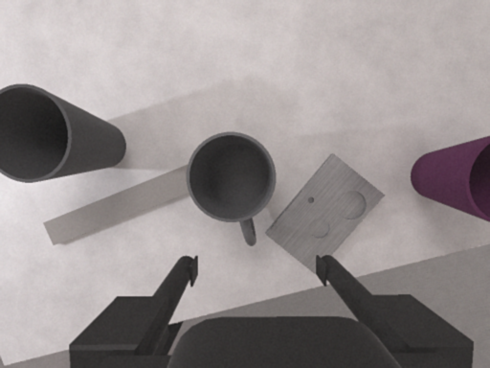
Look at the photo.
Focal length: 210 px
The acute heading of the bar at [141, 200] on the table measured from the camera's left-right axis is 21 degrees.
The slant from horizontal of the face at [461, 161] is 81 degrees.
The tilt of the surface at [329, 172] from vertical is 90 degrees.
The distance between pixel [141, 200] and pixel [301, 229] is 0.210 meters.
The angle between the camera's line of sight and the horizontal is 84 degrees.
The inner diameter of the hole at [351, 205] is 0.036 meters.
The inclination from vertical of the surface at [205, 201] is 0 degrees.
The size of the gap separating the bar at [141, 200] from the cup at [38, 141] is 0.034 meters.
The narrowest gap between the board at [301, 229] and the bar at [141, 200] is 0.104 meters.
